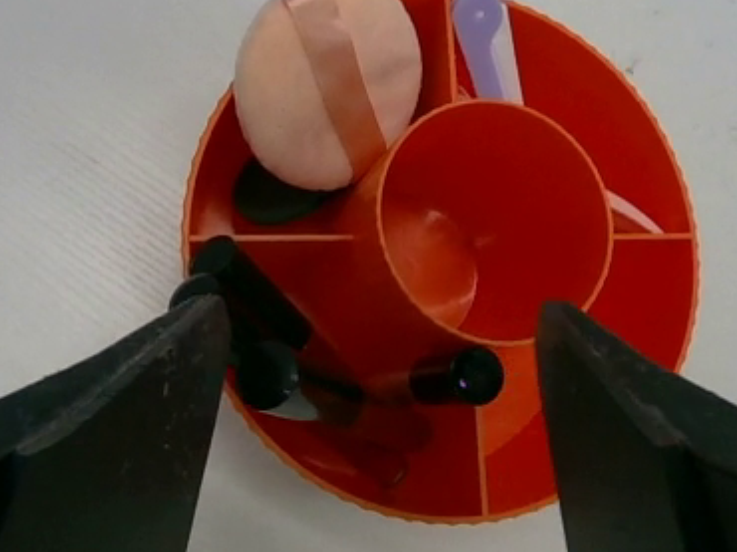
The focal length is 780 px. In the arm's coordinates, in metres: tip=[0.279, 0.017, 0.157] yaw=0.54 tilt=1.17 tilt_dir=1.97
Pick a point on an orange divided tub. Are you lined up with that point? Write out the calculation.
Orange divided tub: at (483, 222)
Spot straight below the gripper: (323, 344)
Offset right in the image ≈ 0.060 m
Offset up in the image ≈ 0.046 m
Image right, in the arm's axes = (cos(yaw), sin(yaw)) = (cos(0.54), sin(0.54)) = (0.858, 0.514)
Image up, in the arm's axes = (-sin(yaw), cos(yaw)) = (-0.514, 0.858)
Move = offset right × image right + offset up × image up = 0.060 × (0.858, 0.514) + 0.046 × (-0.514, 0.858) = (0.028, 0.070) m
Goal = tip + move = (0.279, 0.017) + (0.028, 0.070) = (0.307, 0.087) m
Length of the move = √(0.028² + 0.070²) = 0.075 m
Lined up (within 0.02 m)? 0.075 ≥ 0.02, so no
